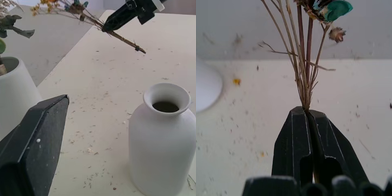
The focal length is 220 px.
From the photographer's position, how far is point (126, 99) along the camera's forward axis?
1.334 ft

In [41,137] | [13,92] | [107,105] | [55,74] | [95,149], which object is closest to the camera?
[41,137]

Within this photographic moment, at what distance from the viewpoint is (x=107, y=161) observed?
12.40 inches

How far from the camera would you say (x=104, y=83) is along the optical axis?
450 millimetres

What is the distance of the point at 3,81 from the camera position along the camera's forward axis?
0.26 m

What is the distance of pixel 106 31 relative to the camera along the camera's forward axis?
39.4 centimetres

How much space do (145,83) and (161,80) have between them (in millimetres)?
35

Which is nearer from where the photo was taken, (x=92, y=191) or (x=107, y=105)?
(x=92, y=191)

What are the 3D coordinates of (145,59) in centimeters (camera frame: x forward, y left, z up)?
(50.1, -11.5, 9.3)

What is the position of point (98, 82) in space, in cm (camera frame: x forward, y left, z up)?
(45.5, -0.1, 3.4)

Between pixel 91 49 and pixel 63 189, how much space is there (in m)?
0.37

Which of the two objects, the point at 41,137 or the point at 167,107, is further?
the point at 167,107

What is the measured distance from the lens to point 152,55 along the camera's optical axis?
513 millimetres

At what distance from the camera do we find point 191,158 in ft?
0.74

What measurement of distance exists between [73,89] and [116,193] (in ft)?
0.76

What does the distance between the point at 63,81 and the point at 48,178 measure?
402 millimetres

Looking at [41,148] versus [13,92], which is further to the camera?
[13,92]

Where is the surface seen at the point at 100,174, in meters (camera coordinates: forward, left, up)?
(0.301, -0.004, -0.106)

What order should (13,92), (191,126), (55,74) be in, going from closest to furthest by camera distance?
(191,126), (13,92), (55,74)

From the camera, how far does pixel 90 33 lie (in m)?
0.63

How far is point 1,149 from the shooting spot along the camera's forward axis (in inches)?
2.52

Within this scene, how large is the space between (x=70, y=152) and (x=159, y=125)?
17.6 centimetres

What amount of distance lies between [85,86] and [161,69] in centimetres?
17.3
